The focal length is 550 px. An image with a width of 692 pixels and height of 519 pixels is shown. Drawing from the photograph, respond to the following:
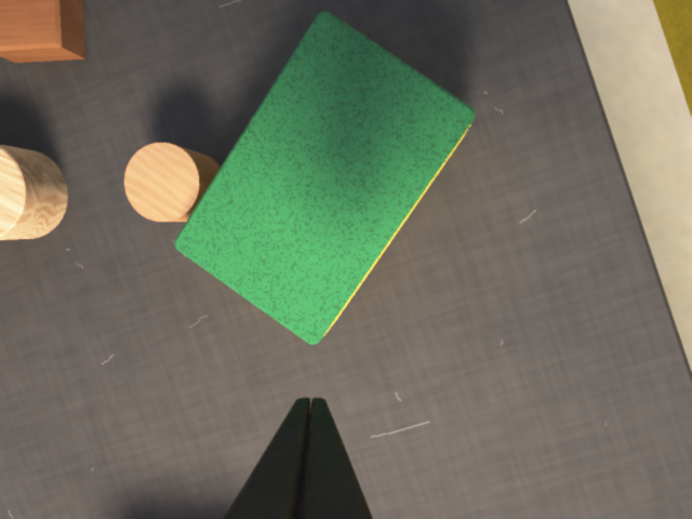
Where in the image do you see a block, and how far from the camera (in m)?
(41, 30), 0.204 m

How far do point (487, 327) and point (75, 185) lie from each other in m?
0.174

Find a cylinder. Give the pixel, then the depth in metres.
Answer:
(168,181), 0.191 metres

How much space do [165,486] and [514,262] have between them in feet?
0.552

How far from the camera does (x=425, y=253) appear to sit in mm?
210

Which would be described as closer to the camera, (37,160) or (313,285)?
(313,285)

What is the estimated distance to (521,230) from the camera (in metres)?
0.205

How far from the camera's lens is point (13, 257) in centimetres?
23.1

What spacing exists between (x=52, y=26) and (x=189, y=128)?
6.0 cm

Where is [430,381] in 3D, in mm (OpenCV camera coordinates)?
(33, 47, 213)

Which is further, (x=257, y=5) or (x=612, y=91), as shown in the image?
(x=612, y=91)

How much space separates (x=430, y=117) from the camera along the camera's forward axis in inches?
6.69

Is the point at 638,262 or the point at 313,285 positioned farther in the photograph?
the point at 638,262

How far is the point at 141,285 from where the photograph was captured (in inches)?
8.86

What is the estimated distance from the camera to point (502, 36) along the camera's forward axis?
20.1 centimetres

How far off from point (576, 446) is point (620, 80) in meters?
0.773

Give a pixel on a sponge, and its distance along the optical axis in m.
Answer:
[323, 177], 0.175 m

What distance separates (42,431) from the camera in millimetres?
235

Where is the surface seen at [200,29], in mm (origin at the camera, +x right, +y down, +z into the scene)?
(-57, -89, 215)

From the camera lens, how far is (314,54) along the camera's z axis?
0.568 ft
